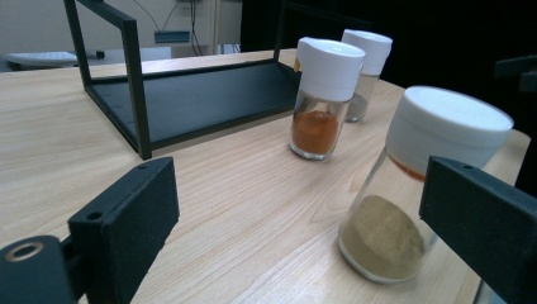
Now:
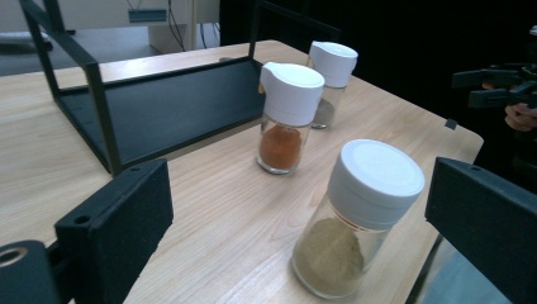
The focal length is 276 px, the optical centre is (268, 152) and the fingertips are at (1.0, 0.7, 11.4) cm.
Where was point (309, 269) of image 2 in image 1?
[363, 244]
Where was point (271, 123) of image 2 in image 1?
[307, 103]
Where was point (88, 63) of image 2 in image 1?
[125, 20]
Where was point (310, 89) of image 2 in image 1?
[352, 58]
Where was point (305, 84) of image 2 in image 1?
[346, 53]
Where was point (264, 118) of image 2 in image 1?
[298, 97]
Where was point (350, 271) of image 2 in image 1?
[409, 250]
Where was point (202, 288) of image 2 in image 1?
[238, 266]
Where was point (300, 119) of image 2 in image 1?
[340, 93]
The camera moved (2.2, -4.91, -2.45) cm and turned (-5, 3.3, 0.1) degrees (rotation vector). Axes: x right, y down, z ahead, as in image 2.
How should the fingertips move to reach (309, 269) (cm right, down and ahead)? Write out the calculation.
Same point in image 1: (363, 244)
Lens distortion: small
Without the rotation = (363, 244) rotated by (5, -3.3, -0.1) degrees = (344, 216)
Shift in y = 216 - 269 = -53 px
Pixels from centre = 216 - 152 = 64 px
Depth = (focal length · move down - pixels from centre · move ahead) / shift = (276 · (-4.91) - 64 · (-2.45)) / (-53) = (-1355.16 - (-156.8)) / (-53) = -1198.36 / (-53) = 22.6 cm
Right of the camera = (x - centre x) · depth / focal length = (309 - 268) · 22.6 / 276 = 3.4 cm
Down from the camera = (y - centre y) · depth / focal length = (269 - 152) · 22.6 / 276 = 9.6 cm
From the fingertips = (right, down, depth) - fingertips = (3.4, 9.6, 22.6) - (1.0, 0.7, 11.4) = (2.4, 8.9, 11.2) cm
Is that point where the fingertips would close? no
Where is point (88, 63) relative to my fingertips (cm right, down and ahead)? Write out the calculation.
Same point in image 1: (125, 20)
Lens distortion: small
Without the rotation = (125, 20) rotated by (5, -3.3, -0.1) degrees = (96, -16)
Shift in y = -16 - 63 = -79 px
Pixels from centre = -16 - 152 = -168 px
Depth = (focal length · move down - pixels from centre · move ahead) / shift = (276 · (-4.91) - (-168) · (-2.45)) / (-79) = (-1355.16 - 411.6) / (-79) = -1766.76 / (-79) = 22.4 cm
Right of the camera ≈ -14.8 cm
Down from the camera ≈ -7.3 cm
From the fingertips = (right, down, depth) - fingertips = (-14.8, -7.3, 22.4) - (1.0, 0.7, 11.4) = (-15.8, -8.0, 11.0) cm
Is that point where the fingertips would close? no
